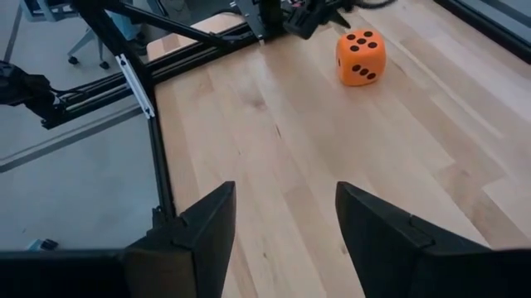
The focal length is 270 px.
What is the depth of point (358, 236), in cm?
8.8
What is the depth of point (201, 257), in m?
0.064
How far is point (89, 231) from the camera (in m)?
1.454
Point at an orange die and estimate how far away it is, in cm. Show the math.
Pixel: (360, 50)
Opposite edges: (358, 30), (363, 84)
Apparent size = √((363 − 358)² + (84 − 30)²) = 54 px
True size ≈ 10.4 cm
Distance = focal length × true size ÷ apparent size = 270 × 10.4 ÷ 54 = 52.0 cm
